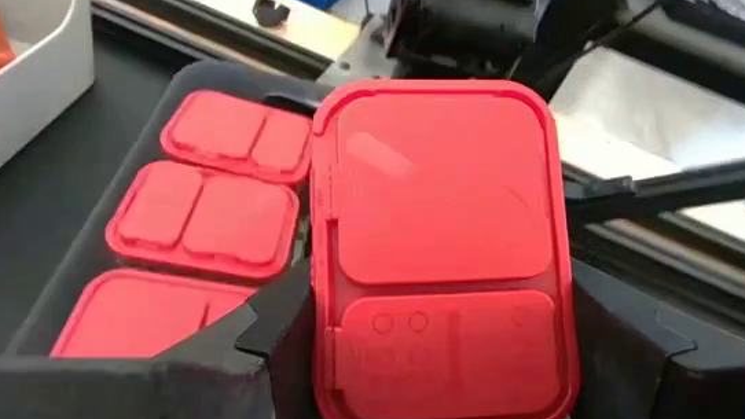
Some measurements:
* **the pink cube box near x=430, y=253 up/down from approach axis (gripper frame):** up by 0.019 m
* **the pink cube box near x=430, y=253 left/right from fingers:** left by 0.004 m
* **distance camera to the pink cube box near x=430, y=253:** 0.078 m
